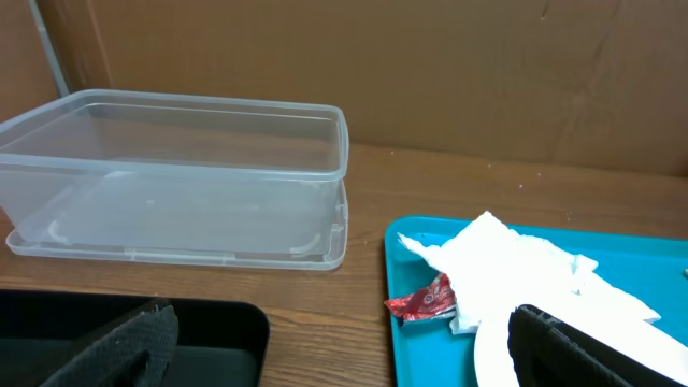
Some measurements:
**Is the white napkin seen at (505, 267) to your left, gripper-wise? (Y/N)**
N

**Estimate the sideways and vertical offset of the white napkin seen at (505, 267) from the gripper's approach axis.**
Move the gripper 15.3 cm to the right and 13.7 cm down.

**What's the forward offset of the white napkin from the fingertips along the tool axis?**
19.9 cm in the pointing direction.

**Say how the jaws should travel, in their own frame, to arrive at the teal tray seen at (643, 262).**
In the tool frame, the offset from the fingertips to the teal tray seen at (643, 262) is 33.4 cm to the right, 16.7 cm down and 24.4 cm forward.

